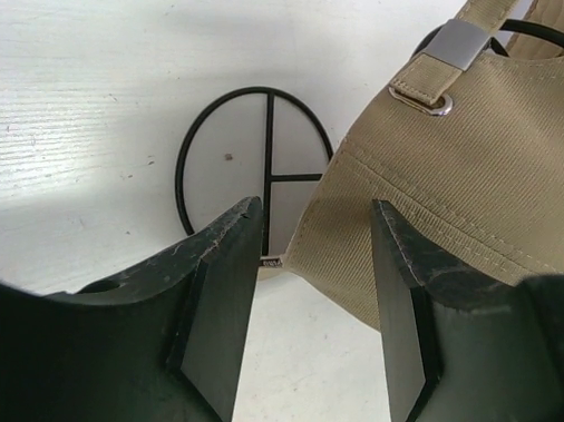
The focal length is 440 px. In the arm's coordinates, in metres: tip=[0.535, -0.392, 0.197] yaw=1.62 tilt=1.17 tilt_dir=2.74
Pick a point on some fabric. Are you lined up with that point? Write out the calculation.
Fabric: pixel (546, 173)
Where the gripper would land if lowered vertically: (128, 205)
Gap right in the image ≈ 0.051 m
Gap up in the image ≈ 0.012 m
Image right, in the arm's axes = (cos(yaw), sin(yaw)) = (cos(1.62), sin(1.62)) = (-0.049, 0.999)
Image up, in the arm's axes = (-sin(yaw), cos(yaw)) = (-0.999, -0.049)
Move = gap right × image right + gap up × image up = 0.051 × (-0.049, 0.999) + 0.012 × (-0.999, -0.049) = (-0.014, 0.050) m
New position = tip + move = (0.535, -0.392) + (-0.014, 0.050) = (0.521, -0.342) m
Distance to move = √((-0.014)² + 0.050²) = 0.052 m
Lined up (within 0.02 m)? 0.052 ≥ 0.02, so no
